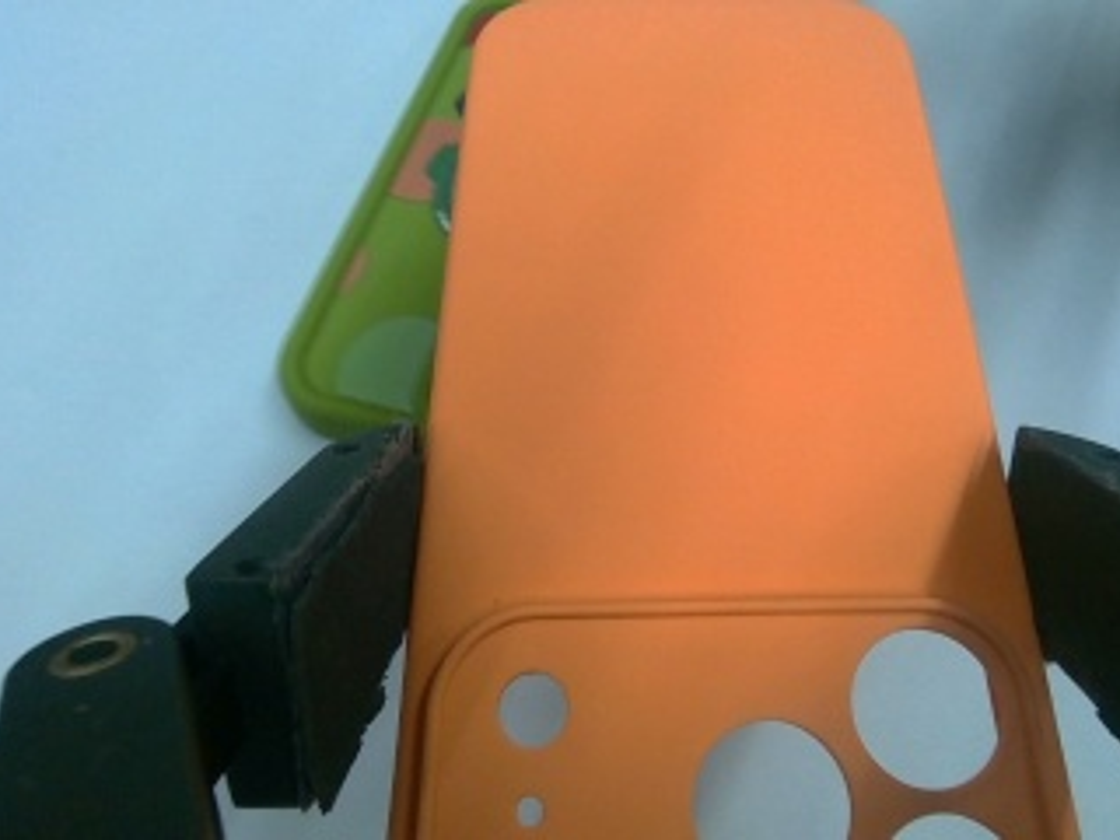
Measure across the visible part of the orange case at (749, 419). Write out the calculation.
True size ≈ 6.6 cm
Edge pixels: (432, 419), (988, 419)
Size in the image = 988 - 432 = 556 px
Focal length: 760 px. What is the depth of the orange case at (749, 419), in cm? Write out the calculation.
Distance = focal length * true size / size in the image = 760 * 6.6 / 556 = 9.0 cm
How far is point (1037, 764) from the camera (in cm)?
7.5
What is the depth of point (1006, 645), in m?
0.080
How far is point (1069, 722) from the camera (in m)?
0.165
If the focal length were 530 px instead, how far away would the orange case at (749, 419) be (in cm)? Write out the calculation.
Distance = focal length * true size / size in the image = 530 * 6.6 / 556 = 6.3 cm
